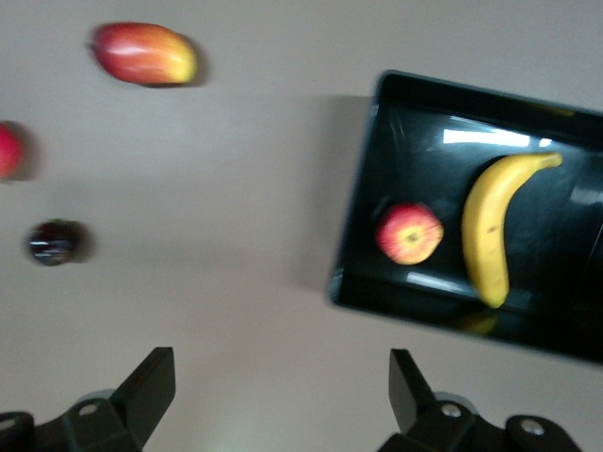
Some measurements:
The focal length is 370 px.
Operator: how do i move the hand so it points straight at the dark round fruit, left/right and up/down
(in centimeters) Reply in plain English.
Robot: 31.8 cm to the left and 1.9 cm up to line up with the dark round fruit.
Operator: how far from the apple @ [409, 234] are the gripper tips right now
(in centimeters) Answer in a sentence.
Robot: The apple @ [409, 234] is 27.2 cm away.
Operator: What planar nudge makes the fingers point straight at the banana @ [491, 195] in centimeters? Tell me briefly.
Robot: Just 21.9 cm to the right and 7.9 cm up.
Operator: Still short of the banana after the jaws advance 43 cm straight ahead? Yes or no?
Robot: no
Operator: Work out how far the dark round fruit is from the camera's viewpoint. (in centimeters) Answer in a sentence.
Robot: It's roughly 47.3 cm from the lens.
